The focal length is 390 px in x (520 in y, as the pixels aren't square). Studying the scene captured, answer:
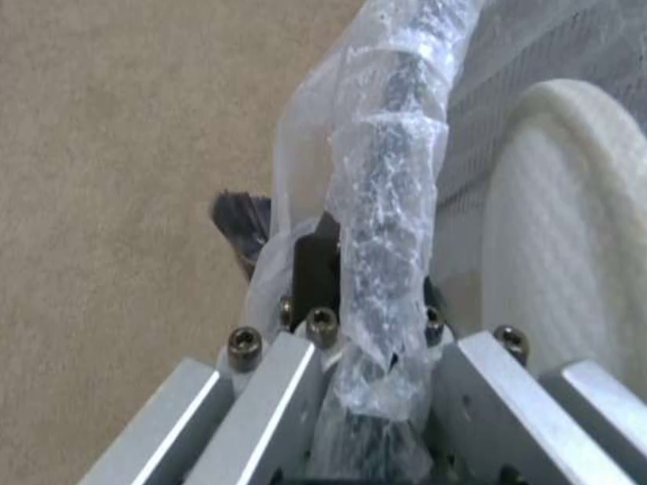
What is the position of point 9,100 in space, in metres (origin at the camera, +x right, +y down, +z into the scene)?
(-0.441, -0.150, 0.521)

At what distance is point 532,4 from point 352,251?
0.385ft

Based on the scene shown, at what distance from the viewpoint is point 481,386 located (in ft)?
0.26

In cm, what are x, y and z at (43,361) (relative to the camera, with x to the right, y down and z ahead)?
(-29.5, 9.4, 39.7)

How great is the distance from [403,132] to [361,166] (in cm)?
1.1

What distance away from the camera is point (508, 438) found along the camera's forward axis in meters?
0.07

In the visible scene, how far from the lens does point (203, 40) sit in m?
0.65

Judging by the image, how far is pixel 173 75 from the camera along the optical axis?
60.3 centimetres

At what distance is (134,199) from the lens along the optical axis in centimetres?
50.3

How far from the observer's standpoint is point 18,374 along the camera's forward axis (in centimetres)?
38.6

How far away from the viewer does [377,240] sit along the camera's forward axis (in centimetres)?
8.8

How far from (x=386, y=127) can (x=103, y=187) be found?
20.17 inches

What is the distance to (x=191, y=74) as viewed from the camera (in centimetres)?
61.1

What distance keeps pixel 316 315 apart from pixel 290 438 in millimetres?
27

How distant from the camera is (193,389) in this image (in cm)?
8.0

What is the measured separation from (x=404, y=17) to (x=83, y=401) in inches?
17.02

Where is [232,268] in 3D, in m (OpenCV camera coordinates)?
(-0.116, 0.025, 0.493)

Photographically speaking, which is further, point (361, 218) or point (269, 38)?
point (269, 38)

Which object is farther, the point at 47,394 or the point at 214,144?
the point at 214,144

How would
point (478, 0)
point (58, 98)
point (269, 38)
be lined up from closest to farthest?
point (478, 0), point (58, 98), point (269, 38)

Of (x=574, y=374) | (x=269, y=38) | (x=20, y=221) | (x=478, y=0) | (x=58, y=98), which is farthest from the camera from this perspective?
(x=269, y=38)

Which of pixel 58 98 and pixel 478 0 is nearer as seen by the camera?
pixel 478 0

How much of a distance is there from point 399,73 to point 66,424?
43.4 cm
